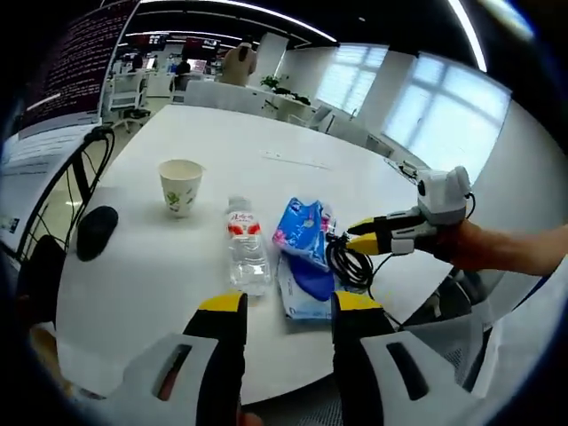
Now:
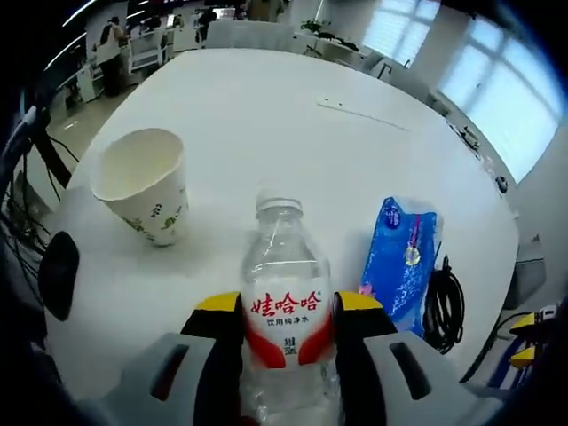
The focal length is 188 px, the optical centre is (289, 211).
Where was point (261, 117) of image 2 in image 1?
[228, 164]
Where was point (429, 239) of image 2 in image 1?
[318, 214]
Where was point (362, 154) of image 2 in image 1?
[288, 185]
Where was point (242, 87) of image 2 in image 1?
[215, 143]
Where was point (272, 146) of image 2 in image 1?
[234, 180]
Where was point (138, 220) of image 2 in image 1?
[179, 194]
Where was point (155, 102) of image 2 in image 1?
[158, 146]
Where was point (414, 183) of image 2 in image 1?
[326, 199]
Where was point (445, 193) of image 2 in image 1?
[357, 206]
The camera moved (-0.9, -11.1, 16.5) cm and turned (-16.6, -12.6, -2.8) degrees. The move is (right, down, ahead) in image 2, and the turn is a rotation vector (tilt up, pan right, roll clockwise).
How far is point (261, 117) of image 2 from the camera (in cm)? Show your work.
Match in image 1: (228, 164)
Lens distortion: too large to triangulate
Depth by eye ≈ 26.3 cm
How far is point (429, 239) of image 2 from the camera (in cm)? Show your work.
Match in image 1: (318, 214)
Lens distortion: too large to triangulate
Depth by eye ≈ 14.1 cm
